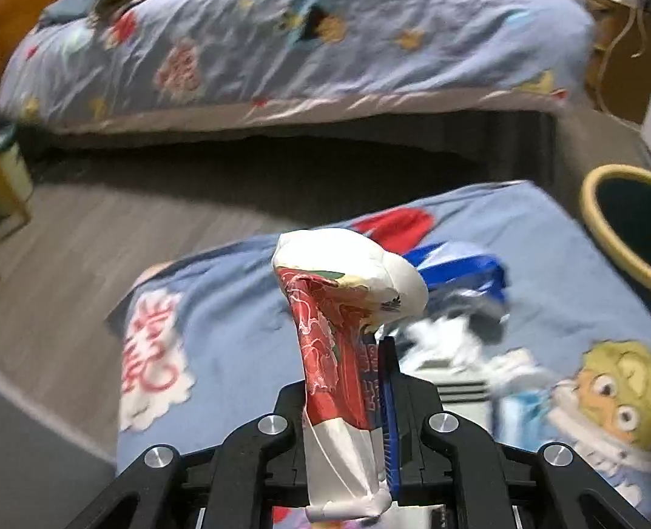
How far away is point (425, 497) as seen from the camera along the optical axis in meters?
0.060

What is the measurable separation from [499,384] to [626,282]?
0.226 m

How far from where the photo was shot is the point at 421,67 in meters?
0.525

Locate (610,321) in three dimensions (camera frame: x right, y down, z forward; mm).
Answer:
(277, 58, 286)

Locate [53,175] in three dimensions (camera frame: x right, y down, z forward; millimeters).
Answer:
(-1104, -346, 1177)

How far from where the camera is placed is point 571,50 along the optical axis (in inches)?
14.80

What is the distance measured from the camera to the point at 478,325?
1.028 ft

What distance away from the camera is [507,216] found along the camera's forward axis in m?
0.399

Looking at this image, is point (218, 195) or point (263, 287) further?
point (218, 195)

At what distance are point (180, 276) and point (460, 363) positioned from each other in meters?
0.289

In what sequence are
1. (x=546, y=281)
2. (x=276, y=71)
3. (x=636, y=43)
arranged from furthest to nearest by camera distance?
(x=636, y=43) → (x=276, y=71) → (x=546, y=281)

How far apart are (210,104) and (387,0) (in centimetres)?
43.3

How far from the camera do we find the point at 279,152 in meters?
1.009

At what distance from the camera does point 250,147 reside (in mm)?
1044

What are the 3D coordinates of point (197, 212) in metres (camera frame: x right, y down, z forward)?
(-0.311, -0.124, 0.862)

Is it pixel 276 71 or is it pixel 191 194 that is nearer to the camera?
pixel 276 71

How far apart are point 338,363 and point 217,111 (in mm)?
797

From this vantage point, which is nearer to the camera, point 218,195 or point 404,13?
point 404,13

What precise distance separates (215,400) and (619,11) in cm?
168.5

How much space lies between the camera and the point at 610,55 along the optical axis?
3.144 ft

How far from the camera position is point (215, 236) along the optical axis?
79.4 cm

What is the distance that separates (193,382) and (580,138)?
1300mm

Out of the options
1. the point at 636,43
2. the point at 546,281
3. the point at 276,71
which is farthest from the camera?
the point at 636,43
